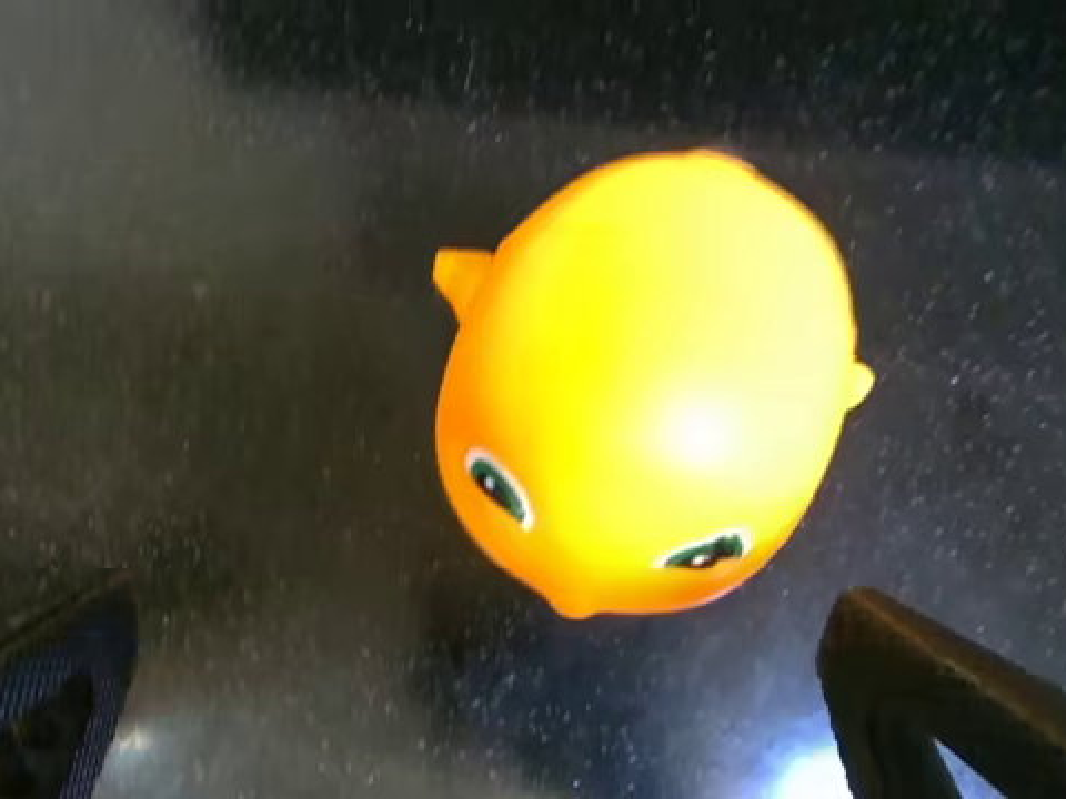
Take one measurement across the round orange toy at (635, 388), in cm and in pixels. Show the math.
True size: about 6.3 cm
Opposite edges: (435, 442), (856, 330)
Size in the image = sqrt((856 - 435)^2 + (442 - 330)^2) = 436 px
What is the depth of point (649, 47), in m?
0.25
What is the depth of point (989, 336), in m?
0.21
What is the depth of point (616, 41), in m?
0.25
